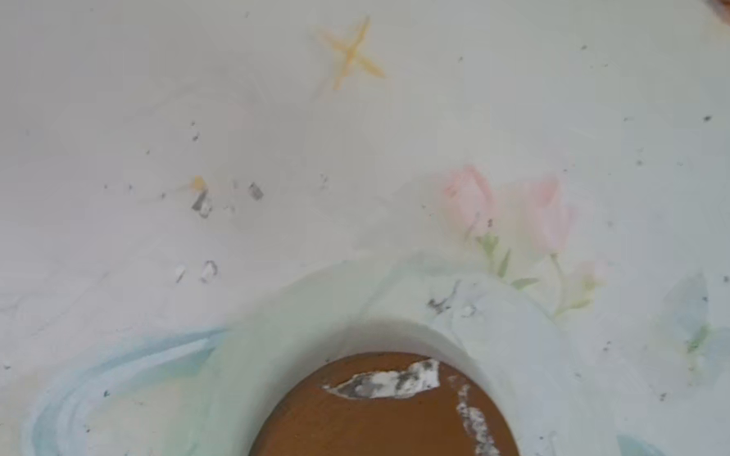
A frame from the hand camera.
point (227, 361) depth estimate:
7 in
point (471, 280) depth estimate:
9 in
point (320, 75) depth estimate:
8 in
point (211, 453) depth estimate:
7 in
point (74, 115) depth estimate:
7 in
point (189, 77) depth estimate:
8 in
